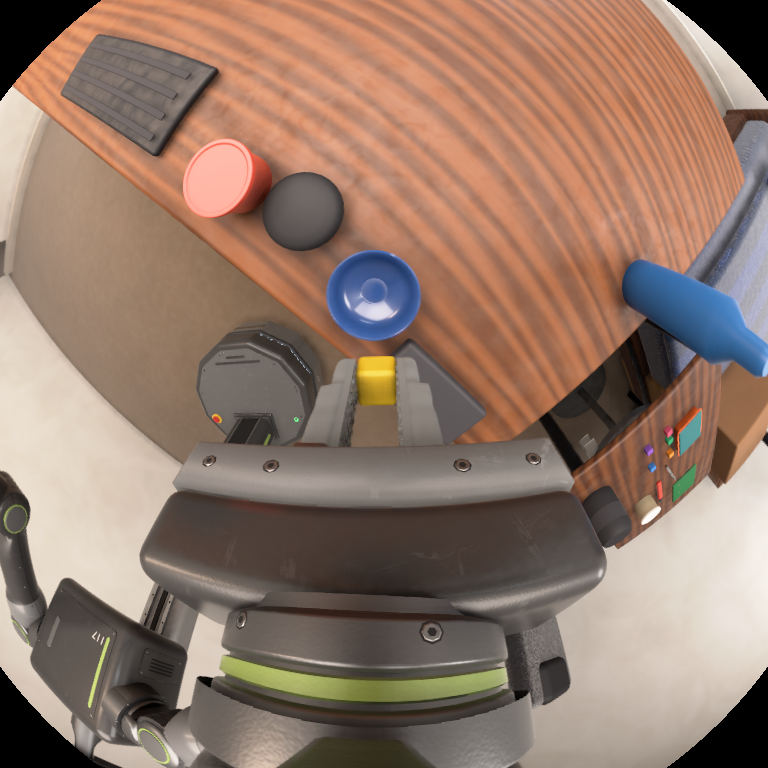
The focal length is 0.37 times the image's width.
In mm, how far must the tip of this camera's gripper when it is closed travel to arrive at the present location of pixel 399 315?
210

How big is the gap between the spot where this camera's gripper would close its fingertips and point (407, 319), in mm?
192

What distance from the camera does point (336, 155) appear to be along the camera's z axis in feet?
0.884

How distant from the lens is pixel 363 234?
0.323 m

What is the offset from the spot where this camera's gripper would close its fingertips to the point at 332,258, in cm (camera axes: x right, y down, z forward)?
(-6.2, -15.4, 17.5)

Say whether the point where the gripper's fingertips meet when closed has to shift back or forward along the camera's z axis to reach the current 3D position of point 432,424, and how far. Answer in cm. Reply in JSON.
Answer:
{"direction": "back", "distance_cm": 5.9}

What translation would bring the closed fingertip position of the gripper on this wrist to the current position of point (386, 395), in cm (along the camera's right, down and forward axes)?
(0.5, 1.2, -0.8)

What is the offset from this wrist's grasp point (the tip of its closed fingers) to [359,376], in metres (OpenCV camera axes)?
(-0.009, 0.002, -0.014)

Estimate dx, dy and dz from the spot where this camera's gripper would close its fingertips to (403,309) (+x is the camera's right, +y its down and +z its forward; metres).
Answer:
(0.029, -0.088, 0.189)

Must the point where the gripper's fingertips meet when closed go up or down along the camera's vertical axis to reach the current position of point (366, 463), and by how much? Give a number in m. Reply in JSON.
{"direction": "down", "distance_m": 0.026}

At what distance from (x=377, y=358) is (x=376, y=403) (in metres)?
0.026

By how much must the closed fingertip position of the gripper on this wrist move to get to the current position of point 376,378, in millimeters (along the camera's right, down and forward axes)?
(0, 3, -14)

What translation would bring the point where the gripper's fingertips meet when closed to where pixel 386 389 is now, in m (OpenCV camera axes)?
(0.005, 0.009, -0.010)

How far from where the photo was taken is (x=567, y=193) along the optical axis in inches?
10.88

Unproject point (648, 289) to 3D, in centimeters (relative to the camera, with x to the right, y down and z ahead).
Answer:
(37.8, -13.5, 27.1)

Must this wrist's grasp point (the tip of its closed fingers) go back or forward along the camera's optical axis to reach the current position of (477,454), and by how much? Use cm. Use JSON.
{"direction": "back", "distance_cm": 9.1}

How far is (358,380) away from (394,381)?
0.019m

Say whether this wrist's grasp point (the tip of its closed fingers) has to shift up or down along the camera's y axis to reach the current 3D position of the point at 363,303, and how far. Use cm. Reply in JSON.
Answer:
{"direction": "up", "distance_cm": 9.8}

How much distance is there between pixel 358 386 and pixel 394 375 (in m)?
0.020

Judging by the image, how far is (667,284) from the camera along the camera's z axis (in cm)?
23.3
